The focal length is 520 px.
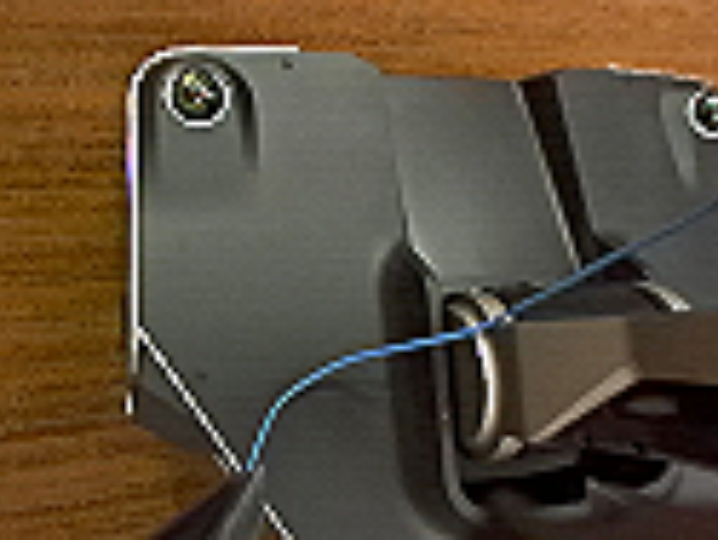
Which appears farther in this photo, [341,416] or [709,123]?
[709,123]

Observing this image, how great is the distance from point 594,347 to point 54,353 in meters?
0.44

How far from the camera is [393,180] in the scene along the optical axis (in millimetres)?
470

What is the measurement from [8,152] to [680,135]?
2.302 ft

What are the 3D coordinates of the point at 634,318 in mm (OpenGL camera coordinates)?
(151, -27, -295)

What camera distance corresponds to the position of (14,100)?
1.647 ft

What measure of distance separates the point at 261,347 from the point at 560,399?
214 mm

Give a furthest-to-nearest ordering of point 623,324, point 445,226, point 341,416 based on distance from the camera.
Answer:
point 445,226, point 341,416, point 623,324

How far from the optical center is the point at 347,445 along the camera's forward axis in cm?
39.6

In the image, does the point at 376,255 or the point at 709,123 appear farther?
the point at 709,123

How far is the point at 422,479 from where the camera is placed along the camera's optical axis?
400 millimetres

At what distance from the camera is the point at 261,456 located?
0.38 meters

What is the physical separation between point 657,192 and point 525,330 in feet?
1.04

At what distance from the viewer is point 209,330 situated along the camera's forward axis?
0.40 meters

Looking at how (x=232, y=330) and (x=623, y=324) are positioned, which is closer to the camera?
(x=623, y=324)

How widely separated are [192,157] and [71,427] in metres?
0.27

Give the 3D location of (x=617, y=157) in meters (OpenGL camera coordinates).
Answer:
(0.269, 0.117, -0.559)

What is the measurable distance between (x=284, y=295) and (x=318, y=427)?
4.18 inches

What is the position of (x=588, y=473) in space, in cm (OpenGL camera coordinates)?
(18.4, -16.4, -42.8)

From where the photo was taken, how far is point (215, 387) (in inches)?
15.26

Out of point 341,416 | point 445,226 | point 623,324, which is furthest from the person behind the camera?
point 445,226

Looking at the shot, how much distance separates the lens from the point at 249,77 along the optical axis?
1.499 feet

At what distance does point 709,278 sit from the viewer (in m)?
0.56
